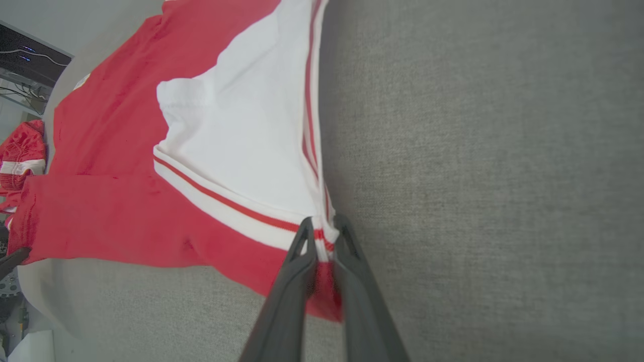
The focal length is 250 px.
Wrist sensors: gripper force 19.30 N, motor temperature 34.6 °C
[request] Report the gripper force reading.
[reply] 19.30 N
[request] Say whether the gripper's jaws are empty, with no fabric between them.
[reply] No, they hold fabric.
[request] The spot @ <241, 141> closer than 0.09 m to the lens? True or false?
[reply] false
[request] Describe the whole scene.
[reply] A gripper at the bottom of the view is pinching part of a red and white garment with striped edging. The garment is spread over a plain fabric-like surface. Some clutter, including a patterned red and white item, is visible along the left edge.
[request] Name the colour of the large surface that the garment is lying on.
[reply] The surface is grey.
